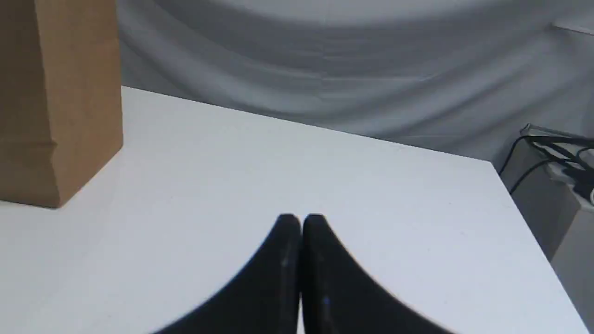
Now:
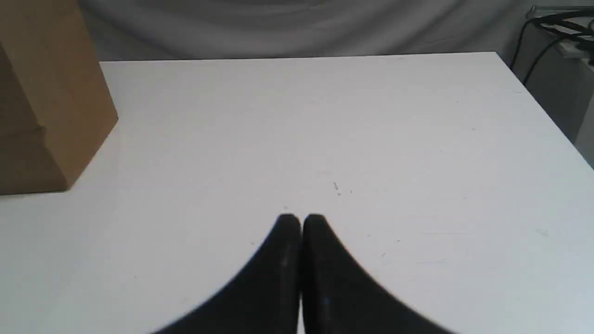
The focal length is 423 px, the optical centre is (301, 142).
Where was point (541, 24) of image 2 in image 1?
[533, 142]
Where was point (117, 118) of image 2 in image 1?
[121, 146]
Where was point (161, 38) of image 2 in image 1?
[174, 73]
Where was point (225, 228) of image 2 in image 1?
[208, 282]
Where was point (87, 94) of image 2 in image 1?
[102, 118]
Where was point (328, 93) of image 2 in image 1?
[329, 166]
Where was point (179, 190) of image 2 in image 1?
[169, 233]
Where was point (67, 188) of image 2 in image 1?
[59, 206]
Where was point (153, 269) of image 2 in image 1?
[129, 311]
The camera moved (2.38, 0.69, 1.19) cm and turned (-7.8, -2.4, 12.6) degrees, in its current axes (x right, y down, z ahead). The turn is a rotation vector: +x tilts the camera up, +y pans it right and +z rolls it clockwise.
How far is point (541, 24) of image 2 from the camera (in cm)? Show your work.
In image 1: (533, 142)
Lens distortion: small
Corrected for the turn = (533, 142) rotated by (7.8, 2.4, -12.6) degrees = (549, 29)
Disparity in x = 549 - 541 = 8 px, too small to triangulate
Depth by eye ≈ 90.2 cm
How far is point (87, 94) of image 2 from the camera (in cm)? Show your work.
In image 1: (102, 118)
Lens distortion: small
Corrected for the turn = (102, 118) rotated by (7.8, 2.4, -12.6) degrees = (115, 103)
Disparity in x = 115 - 87 = 28 px
Pixels from centre = 115 - 301 = -186 px
Depth = (focal length · move right - pixels from centre · move ahead) / disparity = (423 · 2.38 - (-186) · 1.19) / 28 = (1006.74 - (-221.34)) / 28 = 1228.08 / 28 = 43.9 cm
